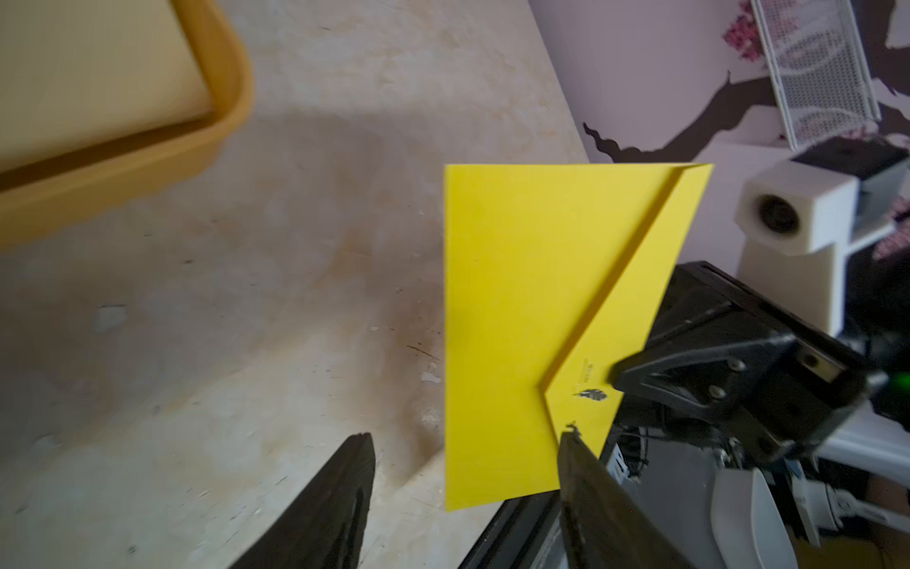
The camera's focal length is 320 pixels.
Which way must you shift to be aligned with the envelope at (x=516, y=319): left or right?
right

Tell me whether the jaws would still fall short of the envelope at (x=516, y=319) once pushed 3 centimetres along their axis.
yes

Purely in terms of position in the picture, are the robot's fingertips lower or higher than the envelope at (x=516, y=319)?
lower

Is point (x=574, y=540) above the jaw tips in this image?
no

